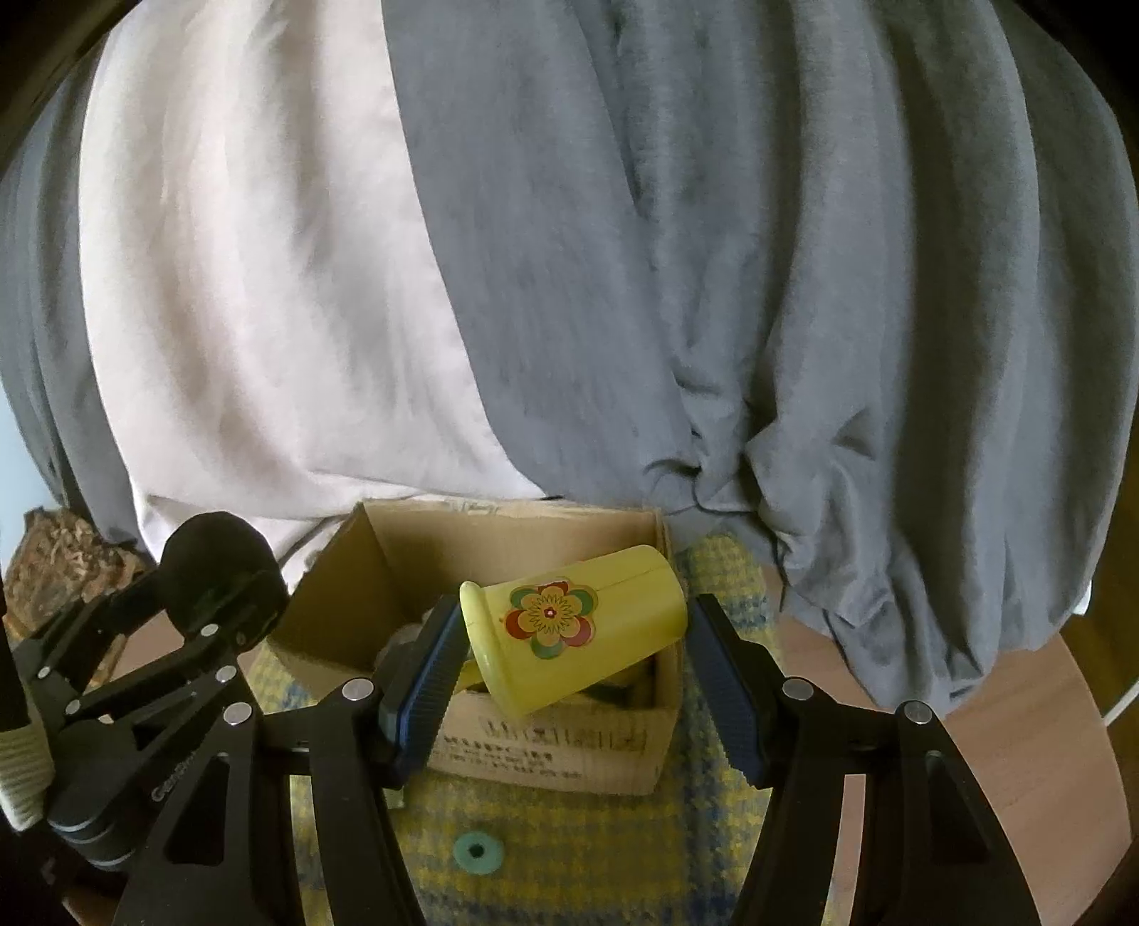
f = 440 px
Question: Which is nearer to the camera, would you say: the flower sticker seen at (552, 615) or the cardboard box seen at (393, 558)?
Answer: the flower sticker

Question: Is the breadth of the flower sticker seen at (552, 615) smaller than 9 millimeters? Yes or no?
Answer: no

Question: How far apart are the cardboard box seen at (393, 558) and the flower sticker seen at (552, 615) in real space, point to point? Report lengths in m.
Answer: 0.282 meters

